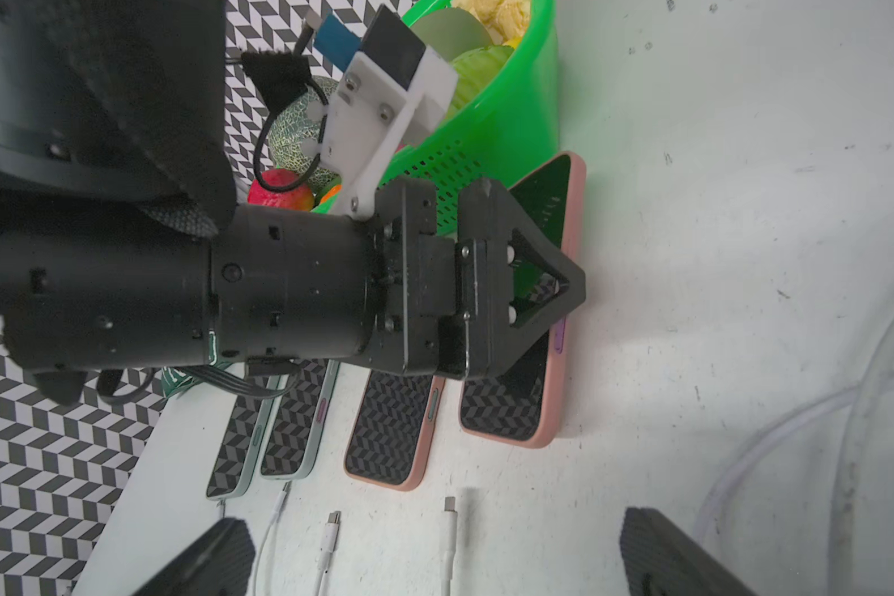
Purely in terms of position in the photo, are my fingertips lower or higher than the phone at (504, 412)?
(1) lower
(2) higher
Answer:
1
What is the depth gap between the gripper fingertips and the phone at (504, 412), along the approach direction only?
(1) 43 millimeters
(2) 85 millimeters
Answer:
2
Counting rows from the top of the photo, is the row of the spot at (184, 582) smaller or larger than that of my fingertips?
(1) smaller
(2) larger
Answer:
2
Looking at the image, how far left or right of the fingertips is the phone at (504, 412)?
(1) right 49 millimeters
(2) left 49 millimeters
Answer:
1
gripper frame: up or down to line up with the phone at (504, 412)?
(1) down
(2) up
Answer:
1
